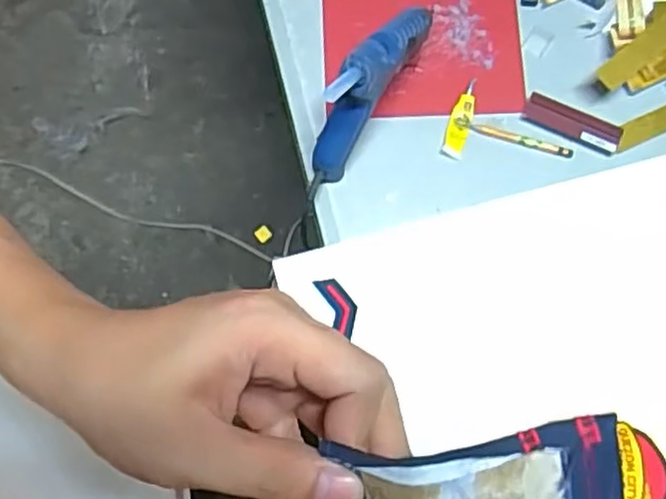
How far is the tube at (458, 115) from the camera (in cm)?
68.7
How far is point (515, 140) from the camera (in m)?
0.681
